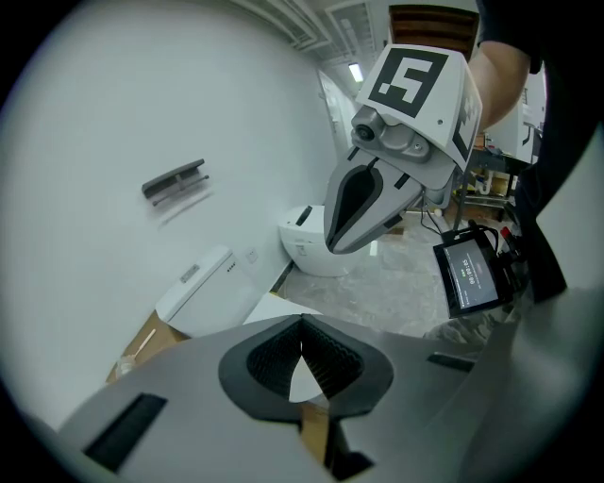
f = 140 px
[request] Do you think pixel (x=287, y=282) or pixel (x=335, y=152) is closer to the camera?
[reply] It's pixel (x=287, y=282).
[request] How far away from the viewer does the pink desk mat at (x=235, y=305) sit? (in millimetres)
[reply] I can't answer that: there isn't a pink desk mat in the photo.
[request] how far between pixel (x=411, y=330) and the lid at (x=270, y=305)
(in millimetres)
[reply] I'd say 863mm.
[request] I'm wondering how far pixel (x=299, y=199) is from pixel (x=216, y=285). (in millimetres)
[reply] Estimated: 1154mm.
